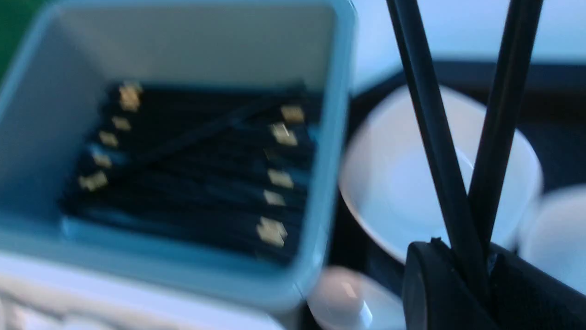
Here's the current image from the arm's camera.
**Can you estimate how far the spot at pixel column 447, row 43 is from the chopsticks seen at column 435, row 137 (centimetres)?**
36.3 centimetres

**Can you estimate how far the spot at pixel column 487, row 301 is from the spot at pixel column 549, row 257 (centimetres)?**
24.8 centimetres

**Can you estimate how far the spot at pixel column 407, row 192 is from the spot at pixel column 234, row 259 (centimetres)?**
15.2 centimetres

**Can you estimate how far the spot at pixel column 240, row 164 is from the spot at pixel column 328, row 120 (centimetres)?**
12.2 centimetres

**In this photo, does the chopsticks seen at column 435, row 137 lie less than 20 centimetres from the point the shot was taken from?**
yep

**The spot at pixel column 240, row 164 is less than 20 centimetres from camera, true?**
nope

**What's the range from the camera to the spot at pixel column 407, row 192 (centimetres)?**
34.7 centimetres

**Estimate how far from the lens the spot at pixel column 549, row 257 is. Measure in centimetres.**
29.9 centimetres

